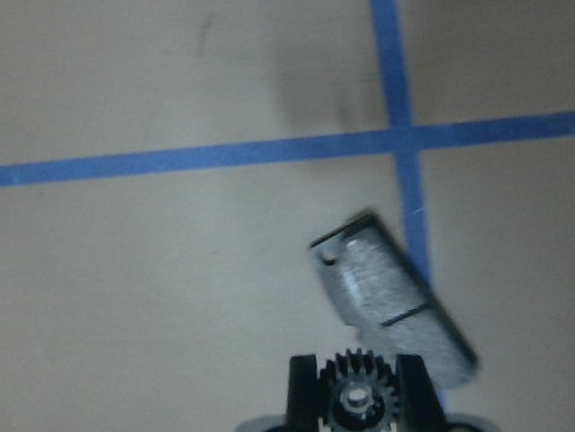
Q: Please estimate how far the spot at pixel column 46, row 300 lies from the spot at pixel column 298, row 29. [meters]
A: 0.175
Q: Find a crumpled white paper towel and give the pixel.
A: No crumpled white paper towel visible
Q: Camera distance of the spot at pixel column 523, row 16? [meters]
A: 0.195
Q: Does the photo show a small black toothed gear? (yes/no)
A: Yes
